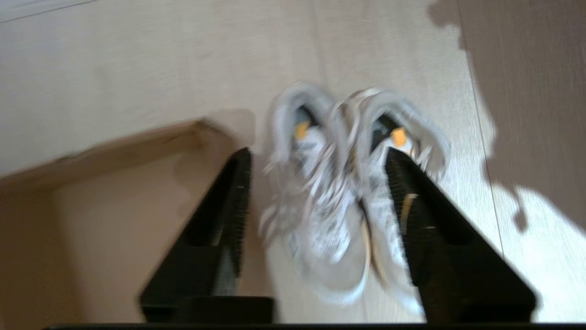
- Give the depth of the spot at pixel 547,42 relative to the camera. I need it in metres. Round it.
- Approximately 0.40 m.
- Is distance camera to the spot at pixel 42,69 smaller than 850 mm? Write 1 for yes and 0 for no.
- 1
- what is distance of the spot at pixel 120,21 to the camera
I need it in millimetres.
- Its depth is about 460 mm.
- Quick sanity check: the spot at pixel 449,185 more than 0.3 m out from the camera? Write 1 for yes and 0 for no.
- 1
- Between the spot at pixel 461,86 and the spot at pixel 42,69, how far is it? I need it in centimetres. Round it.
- Straight line: 65 cm.
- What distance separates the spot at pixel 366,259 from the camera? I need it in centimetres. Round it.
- Its depth is about 39 cm.
